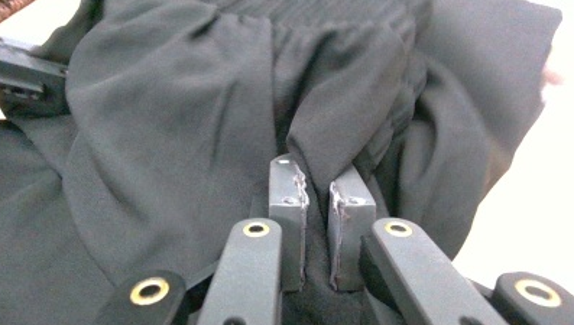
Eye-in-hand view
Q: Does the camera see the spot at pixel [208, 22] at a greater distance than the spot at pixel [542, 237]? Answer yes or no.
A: Yes.
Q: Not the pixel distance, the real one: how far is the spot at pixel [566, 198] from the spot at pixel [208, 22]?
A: About 16.1 cm, straight-line.
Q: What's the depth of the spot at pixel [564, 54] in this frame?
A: About 15.4 cm from the camera.
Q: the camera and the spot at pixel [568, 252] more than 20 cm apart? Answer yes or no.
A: No.
